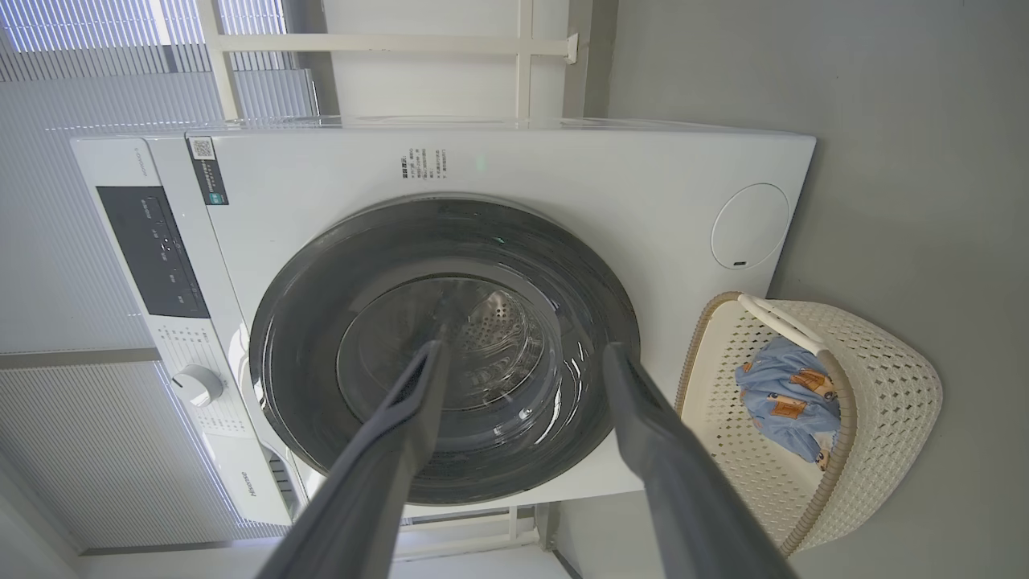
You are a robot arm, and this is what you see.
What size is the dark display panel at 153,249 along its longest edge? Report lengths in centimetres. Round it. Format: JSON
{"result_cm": 15}

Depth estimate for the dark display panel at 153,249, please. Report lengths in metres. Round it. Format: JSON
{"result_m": 0.40}

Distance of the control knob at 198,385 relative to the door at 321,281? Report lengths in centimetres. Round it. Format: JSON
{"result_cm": 23}

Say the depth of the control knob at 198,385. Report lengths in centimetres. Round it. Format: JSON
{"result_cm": 47}

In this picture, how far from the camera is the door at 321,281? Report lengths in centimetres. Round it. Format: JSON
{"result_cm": 40}

